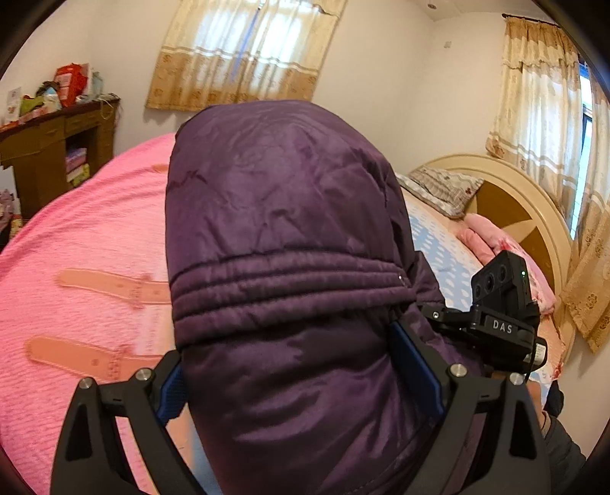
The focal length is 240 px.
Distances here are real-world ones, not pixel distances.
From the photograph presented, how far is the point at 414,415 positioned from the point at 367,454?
0.03 metres

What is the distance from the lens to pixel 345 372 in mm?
81

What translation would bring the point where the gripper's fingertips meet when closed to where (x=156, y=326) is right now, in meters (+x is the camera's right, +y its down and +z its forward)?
(-0.127, 0.026, 0.044)

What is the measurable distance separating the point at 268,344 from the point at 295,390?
0.02 metres

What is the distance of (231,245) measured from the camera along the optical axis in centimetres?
8.0

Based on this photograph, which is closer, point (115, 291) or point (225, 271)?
point (225, 271)

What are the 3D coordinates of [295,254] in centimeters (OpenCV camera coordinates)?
(-0.1, -0.1, 8.1)

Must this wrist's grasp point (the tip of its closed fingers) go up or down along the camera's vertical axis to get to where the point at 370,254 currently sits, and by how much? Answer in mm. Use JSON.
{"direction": "up", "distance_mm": 37}

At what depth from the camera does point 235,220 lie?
0.08 metres

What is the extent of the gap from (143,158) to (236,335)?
73.2 centimetres

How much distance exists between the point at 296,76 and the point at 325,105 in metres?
0.39

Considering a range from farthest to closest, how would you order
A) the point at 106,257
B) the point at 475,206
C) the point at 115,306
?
the point at 475,206, the point at 106,257, the point at 115,306

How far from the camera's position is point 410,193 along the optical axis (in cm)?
130.0

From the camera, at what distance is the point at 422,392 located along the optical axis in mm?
70

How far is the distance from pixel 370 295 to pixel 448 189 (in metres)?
1.55

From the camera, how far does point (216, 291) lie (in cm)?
7.4

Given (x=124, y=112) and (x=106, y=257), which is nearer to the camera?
(x=106, y=257)

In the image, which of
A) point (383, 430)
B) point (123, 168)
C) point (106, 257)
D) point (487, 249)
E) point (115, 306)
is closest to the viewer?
point (383, 430)

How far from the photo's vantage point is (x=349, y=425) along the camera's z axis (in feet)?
0.23

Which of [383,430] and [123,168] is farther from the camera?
[123,168]

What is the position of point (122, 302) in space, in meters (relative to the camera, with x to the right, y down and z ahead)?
(-0.174, 0.043, 0.179)

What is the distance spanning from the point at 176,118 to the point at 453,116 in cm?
230.2

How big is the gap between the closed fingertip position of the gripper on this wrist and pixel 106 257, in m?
0.26

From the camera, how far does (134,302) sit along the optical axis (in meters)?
0.19

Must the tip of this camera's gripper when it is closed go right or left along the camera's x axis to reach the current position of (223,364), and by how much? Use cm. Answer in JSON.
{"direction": "left", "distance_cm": 2.4}

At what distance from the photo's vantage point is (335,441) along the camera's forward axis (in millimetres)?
64

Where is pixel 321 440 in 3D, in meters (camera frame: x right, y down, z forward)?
(0.008, 0.063, 0.063)
